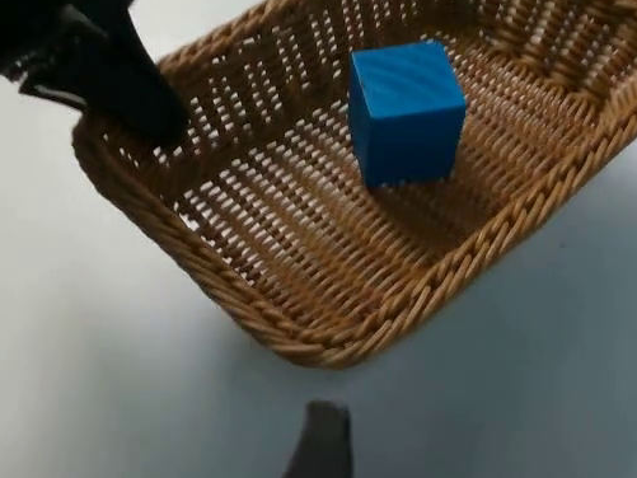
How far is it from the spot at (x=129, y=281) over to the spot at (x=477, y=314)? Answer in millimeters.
Around 199 mm
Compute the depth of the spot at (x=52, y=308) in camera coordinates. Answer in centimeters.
Around 43.9 cm
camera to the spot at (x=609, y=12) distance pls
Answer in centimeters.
Around 46.5 cm
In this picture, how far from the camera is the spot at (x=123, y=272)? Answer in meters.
Around 0.452 m
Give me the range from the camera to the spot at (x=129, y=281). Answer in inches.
Around 17.6 in
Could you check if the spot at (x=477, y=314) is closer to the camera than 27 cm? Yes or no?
No
